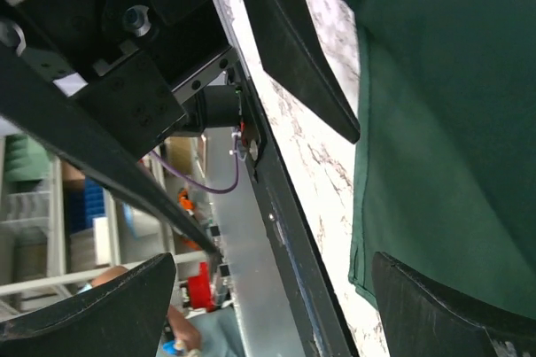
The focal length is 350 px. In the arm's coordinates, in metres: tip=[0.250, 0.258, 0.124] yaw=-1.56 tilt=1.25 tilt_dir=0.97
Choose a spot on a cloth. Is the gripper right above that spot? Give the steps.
Cloth: pixel (462, 174)
Going straight down, the gripper lands at: (458, 227)
Offset right in the image: about -0.002 m
Offset up in the image: about 0.029 m
Image right, in the arm's axes = (cos(yaw), sin(yaw)) = (cos(-1.56), sin(-1.56)) = (0.011, -1.000)
Image up, in the arm's axes = (-sin(yaw), cos(yaw)) = (1.000, 0.011)
Move = offset right * image right + offset up * image up = -0.002 * (0.011, -1.000) + 0.029 * (1.000, 0.011) = (0.029, 0.002) m
Goal = tip + move = (0.250, 0.258) + (0.029, 0.002) = (0.279, 0.260) m
Distance to move = sqrt(0.029^2 + 0.002^2) = 0.029 m
Lined up (within 0.02 m)? 0.029 >= 0.02, so no
